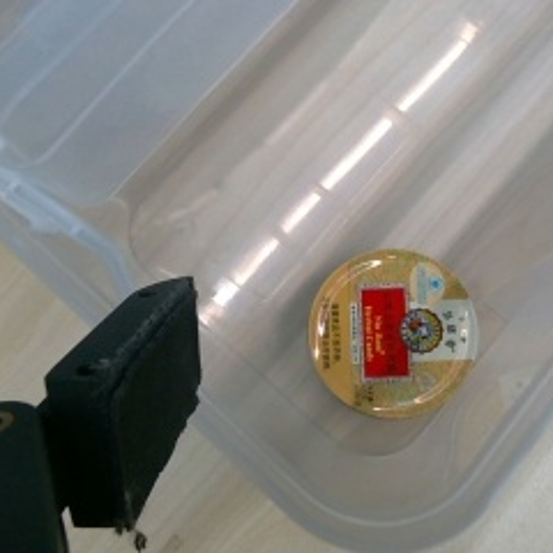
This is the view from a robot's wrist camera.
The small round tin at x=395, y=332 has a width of 0.068 m.
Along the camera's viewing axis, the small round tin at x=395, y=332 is 0.205 m out.
